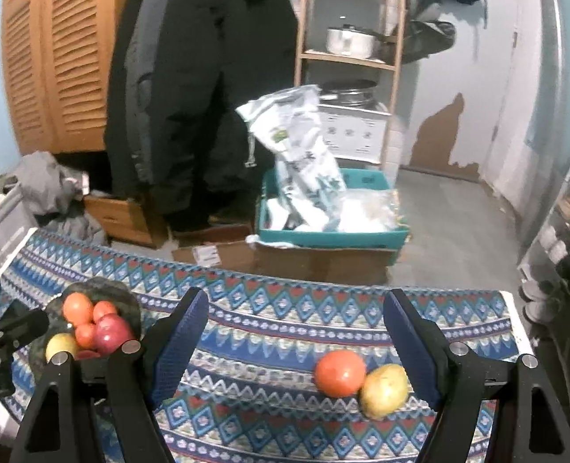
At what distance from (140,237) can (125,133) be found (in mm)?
464

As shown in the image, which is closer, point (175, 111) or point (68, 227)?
point (175, 111)

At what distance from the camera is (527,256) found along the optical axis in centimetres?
89.6

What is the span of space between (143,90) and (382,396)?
29.48 inches

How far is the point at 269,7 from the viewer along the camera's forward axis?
2.041 ft

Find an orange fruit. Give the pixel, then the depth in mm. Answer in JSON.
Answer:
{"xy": [339, 374], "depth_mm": 299}

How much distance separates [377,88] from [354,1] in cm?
37.7

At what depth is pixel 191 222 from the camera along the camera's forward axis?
944 mm

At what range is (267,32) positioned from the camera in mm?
598

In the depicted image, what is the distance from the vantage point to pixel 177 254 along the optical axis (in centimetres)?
81.5

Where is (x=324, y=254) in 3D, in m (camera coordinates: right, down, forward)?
(0.090, 0.052, 0.623)

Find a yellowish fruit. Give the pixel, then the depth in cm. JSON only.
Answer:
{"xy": [383, 392], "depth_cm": 27.2}

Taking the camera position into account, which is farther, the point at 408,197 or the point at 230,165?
the point at 408,197

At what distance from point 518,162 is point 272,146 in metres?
1.62

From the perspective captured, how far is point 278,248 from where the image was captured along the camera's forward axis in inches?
23.96

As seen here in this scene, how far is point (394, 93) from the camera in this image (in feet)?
2.21

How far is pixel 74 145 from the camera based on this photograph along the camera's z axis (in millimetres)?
731

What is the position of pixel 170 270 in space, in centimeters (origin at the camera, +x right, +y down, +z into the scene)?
(-20.7, 7.1, 45.7)
